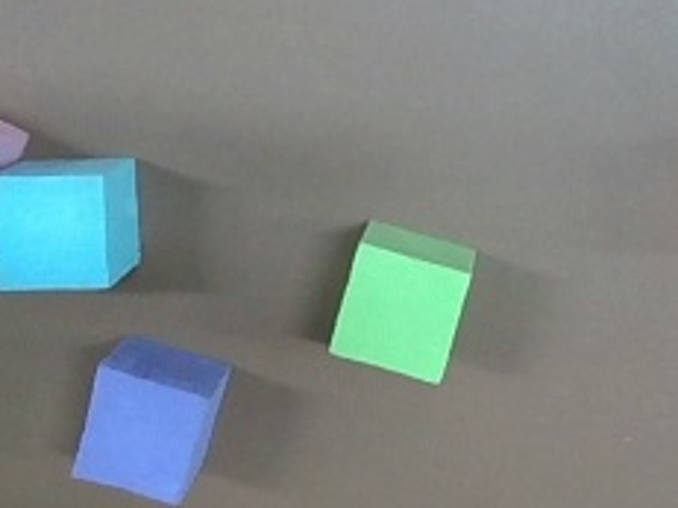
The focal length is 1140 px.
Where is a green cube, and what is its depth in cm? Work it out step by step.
Pixel: (400, 303)
Edges: (344, 285), (462, 319)
Apparent size = √((462 − 344)² + (319 − 285)²) = 123 px
True size ≈ 6.1 cm
Distance = focal length × true size / apparent size = 1140 × 6.1 / 123 = 56.5 cm
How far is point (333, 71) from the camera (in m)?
0.610
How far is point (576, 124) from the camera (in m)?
0.612
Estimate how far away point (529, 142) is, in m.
0.614
